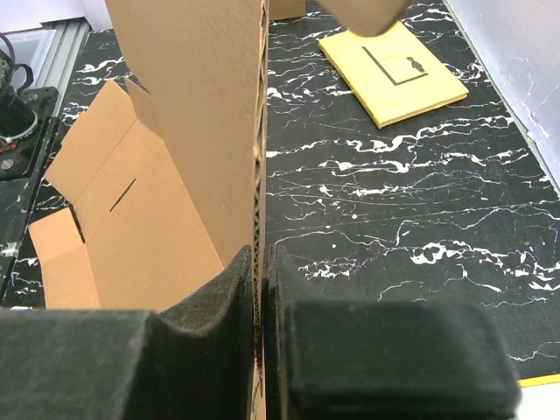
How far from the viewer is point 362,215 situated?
0.435 metres

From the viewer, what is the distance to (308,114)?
530 millimetres

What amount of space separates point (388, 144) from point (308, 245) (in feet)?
0.631

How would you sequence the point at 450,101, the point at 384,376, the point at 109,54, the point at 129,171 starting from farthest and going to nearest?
the point at 109,54
the point at 450,101
the point at 129,171
the point at 384,376

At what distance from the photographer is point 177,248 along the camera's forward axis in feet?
1.204

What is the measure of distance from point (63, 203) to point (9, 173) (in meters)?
0.120

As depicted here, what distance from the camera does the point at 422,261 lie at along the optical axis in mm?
399

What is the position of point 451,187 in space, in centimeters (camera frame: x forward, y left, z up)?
(44.4, -22.2, 3.3)

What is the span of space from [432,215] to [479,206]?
0.197ft

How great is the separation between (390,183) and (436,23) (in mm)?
369

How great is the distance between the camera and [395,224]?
425 millimetres

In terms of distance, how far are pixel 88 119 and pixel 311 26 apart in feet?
1.418

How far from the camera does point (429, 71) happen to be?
21.04 inches

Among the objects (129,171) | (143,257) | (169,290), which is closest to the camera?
(169,290)

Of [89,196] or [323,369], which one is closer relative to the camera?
[323,369]

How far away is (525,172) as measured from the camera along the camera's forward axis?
446 mm

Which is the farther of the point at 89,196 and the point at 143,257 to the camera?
the point at 89,196

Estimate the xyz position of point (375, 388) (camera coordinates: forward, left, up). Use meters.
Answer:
(0.033, -0.009, -0.017)

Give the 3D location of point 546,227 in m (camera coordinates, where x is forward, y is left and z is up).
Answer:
(0.407, -0.318, -0.017)

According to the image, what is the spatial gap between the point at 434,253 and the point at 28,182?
1.907ft

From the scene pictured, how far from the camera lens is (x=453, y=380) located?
0.110ft

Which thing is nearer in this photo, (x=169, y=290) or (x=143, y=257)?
(x=169, y=290)

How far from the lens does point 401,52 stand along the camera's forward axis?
1.840ft
